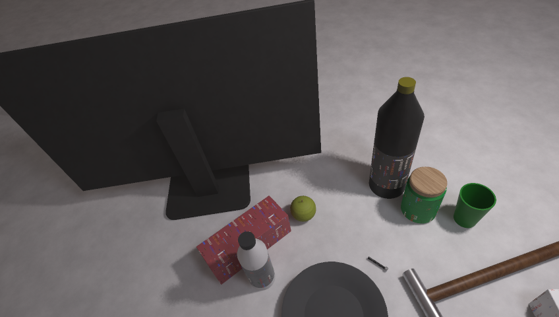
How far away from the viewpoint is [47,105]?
648 millimetres

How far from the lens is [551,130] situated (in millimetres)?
883

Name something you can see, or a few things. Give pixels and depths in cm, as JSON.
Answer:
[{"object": "box", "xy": [227, 244], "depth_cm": 70.1}, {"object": "cup", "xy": [475, 199], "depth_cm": 72.8}, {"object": "monitor", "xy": [180, 84], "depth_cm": 64.4}, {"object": "bottle", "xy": [255, 261], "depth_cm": 60.8}]

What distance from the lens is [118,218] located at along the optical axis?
87.0cm

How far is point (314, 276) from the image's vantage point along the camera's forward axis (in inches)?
27.31

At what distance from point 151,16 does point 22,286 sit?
1332mm

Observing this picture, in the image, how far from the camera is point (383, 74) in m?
1.124

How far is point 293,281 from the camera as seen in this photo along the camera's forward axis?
684 millimetres

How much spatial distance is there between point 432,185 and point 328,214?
241 millimetres

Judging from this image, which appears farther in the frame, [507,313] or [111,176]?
[111,176]

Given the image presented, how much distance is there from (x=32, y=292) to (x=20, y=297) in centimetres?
2.6

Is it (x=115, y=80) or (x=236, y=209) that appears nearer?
(x=115, y=80)

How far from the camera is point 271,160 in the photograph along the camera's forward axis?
2.736 feet

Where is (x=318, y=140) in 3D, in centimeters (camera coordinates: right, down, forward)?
(9.4, -4.2, 80.0)

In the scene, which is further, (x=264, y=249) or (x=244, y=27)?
(x=264, y=249)

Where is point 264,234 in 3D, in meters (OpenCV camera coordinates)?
(-0.032, 0.161, 0.713)

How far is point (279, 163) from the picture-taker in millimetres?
926

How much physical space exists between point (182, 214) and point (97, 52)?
424 mm
